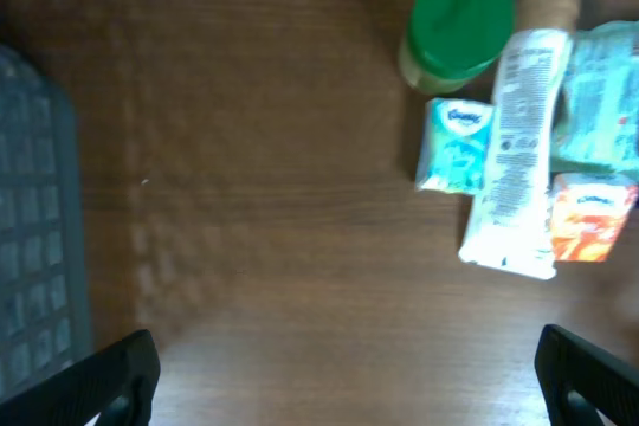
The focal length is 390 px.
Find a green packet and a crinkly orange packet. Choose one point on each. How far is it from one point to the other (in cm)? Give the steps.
Green packet: at (621, 49), depth ≈ 28.1 cm
Crinkly orange packet: at (594, 197), depth ≈ 29.1 cm
Gap across the image ≈ 11.0 cm
Depth gap = 29.1 - 28.1 = 1.0 cm
Distance = √(gap across the image² + depth gap²) = √(11.0² + 1.0²) = 11.0 cm
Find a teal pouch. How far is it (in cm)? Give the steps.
Location: (458, 118)
Edges: (447, 192), (461, 100)
Size in pixels = √((461 - 447)² + (192 - 100)²) = 93 px
Real size ≈ 7.3 cm
Distance = focal length · real size / size in pixels = 390 · 7.3 / 93 = 30.6 cm
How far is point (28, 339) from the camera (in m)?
0.274
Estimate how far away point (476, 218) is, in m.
0.329
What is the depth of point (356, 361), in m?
0.363
